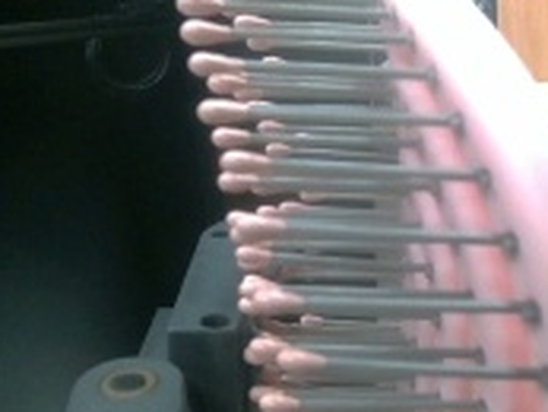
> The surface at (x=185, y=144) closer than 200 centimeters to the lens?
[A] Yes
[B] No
[A]
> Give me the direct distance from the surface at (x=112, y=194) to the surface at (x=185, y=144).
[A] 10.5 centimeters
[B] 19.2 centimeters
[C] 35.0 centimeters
[B]
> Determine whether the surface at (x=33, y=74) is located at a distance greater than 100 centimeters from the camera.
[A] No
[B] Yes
[B]
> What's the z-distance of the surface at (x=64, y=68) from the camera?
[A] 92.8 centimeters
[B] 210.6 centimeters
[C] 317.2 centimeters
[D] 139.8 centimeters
[D]
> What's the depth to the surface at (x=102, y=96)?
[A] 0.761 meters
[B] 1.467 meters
[B]
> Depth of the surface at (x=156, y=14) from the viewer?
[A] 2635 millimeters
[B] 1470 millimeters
[B]
